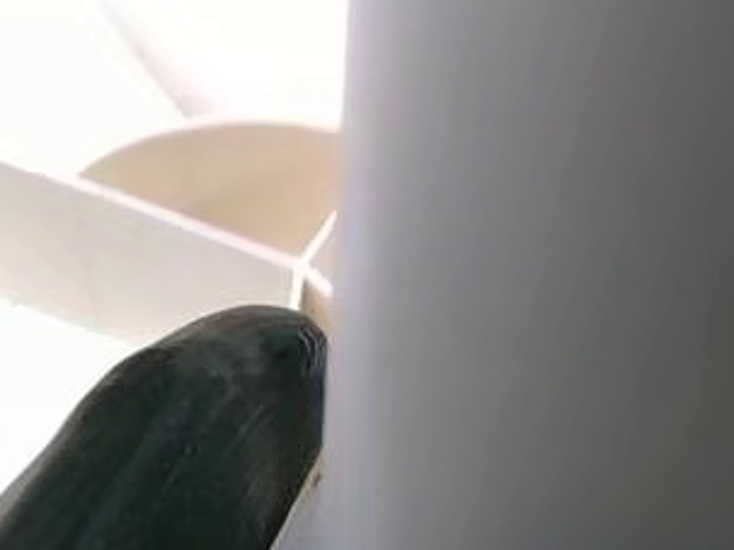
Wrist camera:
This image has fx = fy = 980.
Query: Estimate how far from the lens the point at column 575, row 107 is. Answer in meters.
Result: 0.043 m
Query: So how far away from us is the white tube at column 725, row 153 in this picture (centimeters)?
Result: 4.1 cm
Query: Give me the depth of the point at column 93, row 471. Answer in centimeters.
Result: 6.7 cm
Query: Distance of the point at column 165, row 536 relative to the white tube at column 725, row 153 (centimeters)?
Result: 4.4 cm
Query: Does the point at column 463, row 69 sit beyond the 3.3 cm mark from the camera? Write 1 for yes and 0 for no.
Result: 1
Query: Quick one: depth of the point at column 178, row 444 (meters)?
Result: 0.070 m
